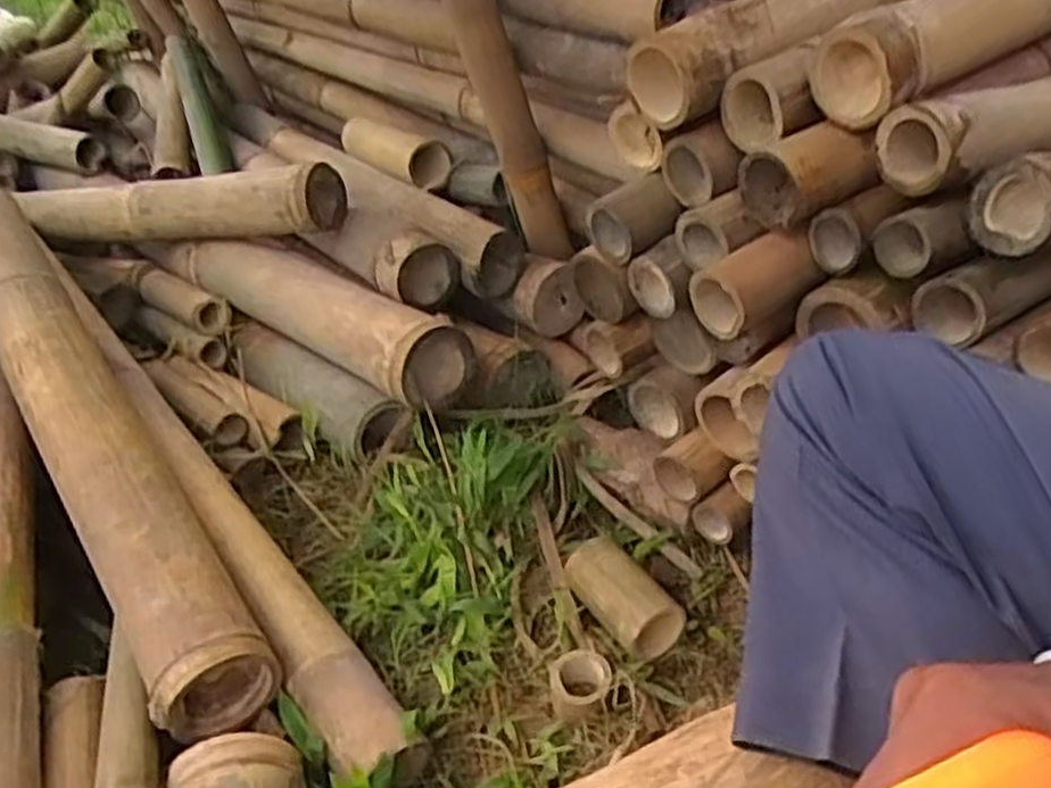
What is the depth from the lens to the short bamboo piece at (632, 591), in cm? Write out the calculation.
Edge pixels: (574, 549), (672, 648)
Real size across the view: about 11.5 cm
Size in the image = sqrt((672 - 574)^2 + (648 - 549)^2) = 139 px
Focal length: about 900 px
Depth = focal length * real size / size in the image = 900 * 11.5 / 139 = 74.5 cm
